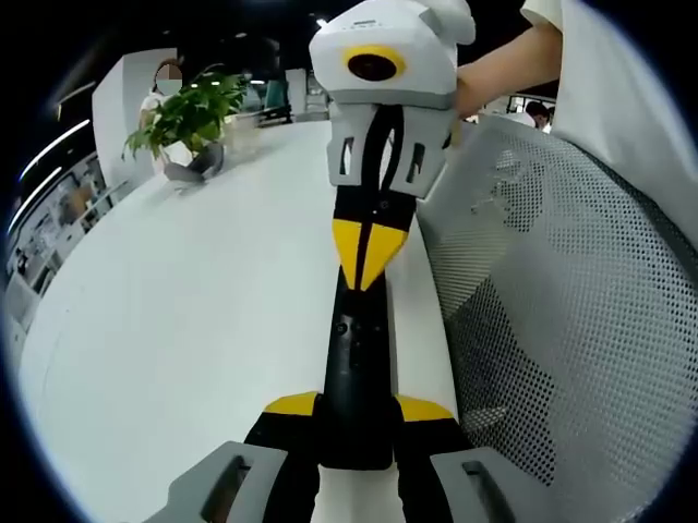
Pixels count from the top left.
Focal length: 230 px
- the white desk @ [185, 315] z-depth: 16.3 cm.
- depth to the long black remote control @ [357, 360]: 12.5 cm.
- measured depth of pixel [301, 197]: 31.5 cm.
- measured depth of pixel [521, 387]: 11.6 cm.
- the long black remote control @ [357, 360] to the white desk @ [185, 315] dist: 16.1 cm.
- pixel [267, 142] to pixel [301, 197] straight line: 62.8 cm.
